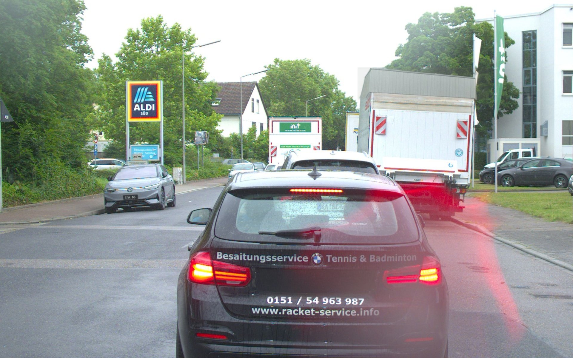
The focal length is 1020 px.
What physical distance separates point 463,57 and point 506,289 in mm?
67509

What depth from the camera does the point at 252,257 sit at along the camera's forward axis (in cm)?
601

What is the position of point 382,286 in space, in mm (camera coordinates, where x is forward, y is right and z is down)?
(6078, 583, 657)

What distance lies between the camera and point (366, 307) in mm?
5945

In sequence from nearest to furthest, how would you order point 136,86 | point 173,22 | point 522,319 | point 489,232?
1. point 522,319
2. point 489,232
3. point 136,86
4. point 173,22

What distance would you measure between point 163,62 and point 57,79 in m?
35.3

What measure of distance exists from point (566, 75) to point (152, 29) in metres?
30.9

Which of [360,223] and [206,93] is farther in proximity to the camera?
[206,93]

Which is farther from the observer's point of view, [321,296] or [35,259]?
[35,259]

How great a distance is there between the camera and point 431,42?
78532mm

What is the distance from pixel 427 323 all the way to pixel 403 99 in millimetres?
19438

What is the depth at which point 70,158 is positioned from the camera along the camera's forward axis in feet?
125

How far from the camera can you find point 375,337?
5.86 meters

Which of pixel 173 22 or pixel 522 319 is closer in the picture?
pixel 522 319

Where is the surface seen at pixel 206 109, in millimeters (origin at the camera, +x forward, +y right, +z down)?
(72572, -5552, -4644)

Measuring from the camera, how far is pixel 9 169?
96.4 feet

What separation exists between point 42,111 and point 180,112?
1485 inches

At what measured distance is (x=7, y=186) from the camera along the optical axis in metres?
29.4

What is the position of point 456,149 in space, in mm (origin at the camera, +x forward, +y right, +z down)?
(25005, 4204, -634)

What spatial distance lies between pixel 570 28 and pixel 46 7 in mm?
53855

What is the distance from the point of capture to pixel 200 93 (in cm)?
7362

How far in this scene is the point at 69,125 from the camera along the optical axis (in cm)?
3656

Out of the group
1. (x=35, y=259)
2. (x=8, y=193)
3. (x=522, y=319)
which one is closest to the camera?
(x=522, y=319)
